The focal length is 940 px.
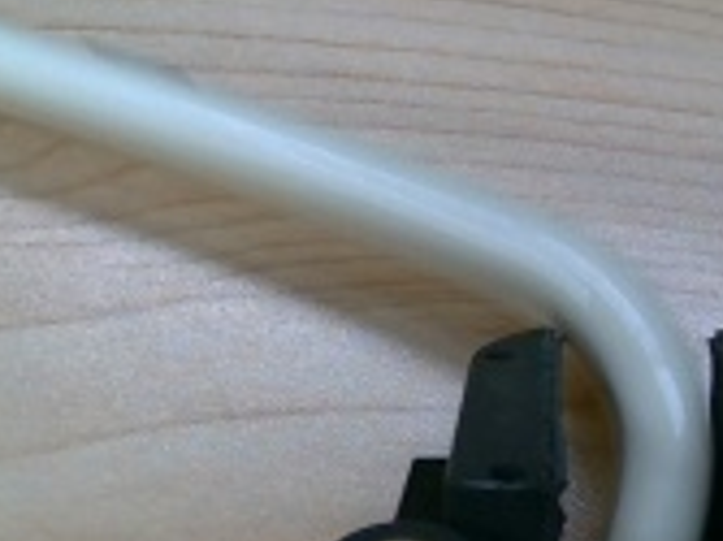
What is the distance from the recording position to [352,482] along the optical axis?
0.11m

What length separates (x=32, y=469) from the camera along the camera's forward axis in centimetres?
12.0

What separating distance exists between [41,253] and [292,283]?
0.03m

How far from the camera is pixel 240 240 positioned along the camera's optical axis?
0.424 ft

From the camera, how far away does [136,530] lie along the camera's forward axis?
0.376 ft

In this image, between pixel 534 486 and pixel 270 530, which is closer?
pixel 534 486

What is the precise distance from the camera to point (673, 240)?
4.76 inches

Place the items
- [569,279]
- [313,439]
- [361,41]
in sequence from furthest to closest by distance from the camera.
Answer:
1. [361,41]
2. [313,439]
3. [569,279]

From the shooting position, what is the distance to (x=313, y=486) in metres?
0.11

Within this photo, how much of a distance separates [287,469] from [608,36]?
0.250 ft

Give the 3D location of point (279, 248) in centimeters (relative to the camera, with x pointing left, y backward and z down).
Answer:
(1.0, -12.8, -0.3)

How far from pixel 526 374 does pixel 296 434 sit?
0.04m

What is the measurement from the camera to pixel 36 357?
0.413ft

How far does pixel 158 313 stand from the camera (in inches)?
4.97

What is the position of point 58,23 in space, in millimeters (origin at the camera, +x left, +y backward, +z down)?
(42, -148, -35)

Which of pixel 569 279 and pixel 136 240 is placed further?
pixel 136 240

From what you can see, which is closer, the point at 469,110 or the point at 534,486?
the point at 534,486

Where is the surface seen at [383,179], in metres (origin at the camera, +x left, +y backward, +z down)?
(-0.003, -0.104, -0.010)

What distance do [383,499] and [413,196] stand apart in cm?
3.8

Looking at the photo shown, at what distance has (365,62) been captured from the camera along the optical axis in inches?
5.47

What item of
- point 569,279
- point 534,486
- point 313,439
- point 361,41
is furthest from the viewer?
point 361,41

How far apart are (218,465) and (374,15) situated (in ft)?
0.23
